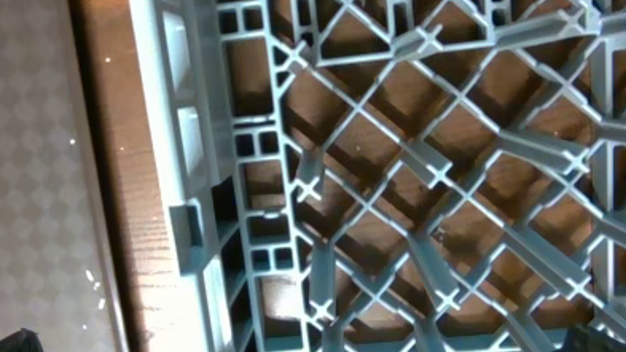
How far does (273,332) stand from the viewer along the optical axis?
1.053ft

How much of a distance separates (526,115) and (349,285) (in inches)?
5.50

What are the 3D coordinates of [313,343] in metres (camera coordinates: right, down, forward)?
(0.000, 0.101, 0.311)

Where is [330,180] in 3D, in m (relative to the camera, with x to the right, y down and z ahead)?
(0.010, 0.003, 0.303)

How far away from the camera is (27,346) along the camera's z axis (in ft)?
0.287

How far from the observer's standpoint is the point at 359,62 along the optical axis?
0.283 m

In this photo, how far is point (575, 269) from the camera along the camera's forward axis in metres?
0.229

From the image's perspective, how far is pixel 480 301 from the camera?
1.021 ft

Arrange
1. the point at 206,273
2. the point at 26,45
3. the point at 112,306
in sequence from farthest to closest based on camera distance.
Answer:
the point at 112,306, the point at 26,45, the point at 206,273

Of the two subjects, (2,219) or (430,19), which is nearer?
(430,19)

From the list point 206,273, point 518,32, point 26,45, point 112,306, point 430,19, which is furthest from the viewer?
point 112,306

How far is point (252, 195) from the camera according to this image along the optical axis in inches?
11.98

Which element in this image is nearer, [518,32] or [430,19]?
[518,32]

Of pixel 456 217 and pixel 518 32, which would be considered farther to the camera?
pixel 456 217

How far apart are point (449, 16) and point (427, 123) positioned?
2.27 inches

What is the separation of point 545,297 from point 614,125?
4.04 inches

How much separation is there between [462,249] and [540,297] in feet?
0.167

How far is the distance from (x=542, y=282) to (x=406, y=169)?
10.6cm

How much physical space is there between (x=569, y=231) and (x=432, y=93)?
11.4cm

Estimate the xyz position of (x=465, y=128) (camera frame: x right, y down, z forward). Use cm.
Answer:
(8.5, -2.7, 29.4)

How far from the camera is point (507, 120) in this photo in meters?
0.291

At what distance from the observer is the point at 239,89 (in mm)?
292

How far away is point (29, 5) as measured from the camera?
0.289 meters
